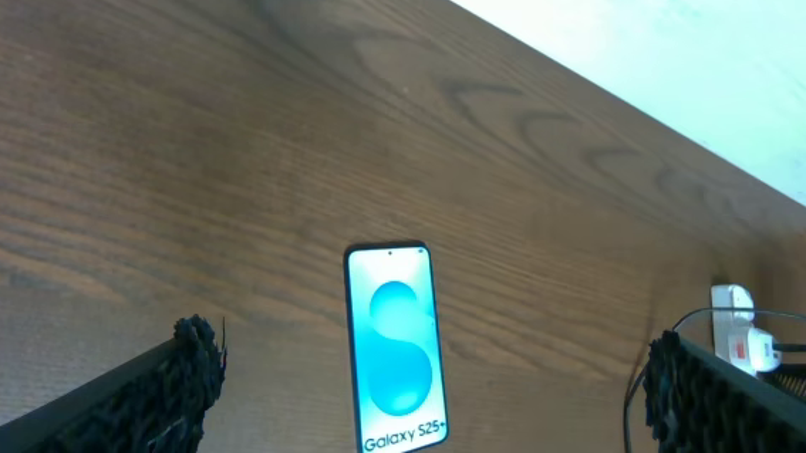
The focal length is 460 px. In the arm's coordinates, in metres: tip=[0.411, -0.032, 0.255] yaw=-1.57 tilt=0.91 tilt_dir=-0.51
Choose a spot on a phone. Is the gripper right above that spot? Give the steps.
Phone: pixel (394, 333)
Spot straight below the gripper: (225, 344)
Offset right in the image: about 0.122 m
Offset up in the image: about 0.010 m
Image right, in the arm's axes = (cos(yaw), sin(yaw)) = (cos(-1.57), sin(-1.57)) = (0.001, -1.000)
Image up, in the arm's axes = (-sin(yaw), cos(yaw)) = (1.000, 0.001)
Move = offset right * image right + offset up * image up = 0.122 * (0.001, -1.000) + 0.010 * (1.000, 0.001) = (0.010, -0.122) m
Goal = tip + move = (0.411, -0.032) + (0.010, -0.122) = (0.421, -0.154) m
Length of the move = sqrt(0.010^2 + (-0.122)^2) = 0.122 m
Lined up (within 0.02 m)? 0.122 >= 0.02, so no
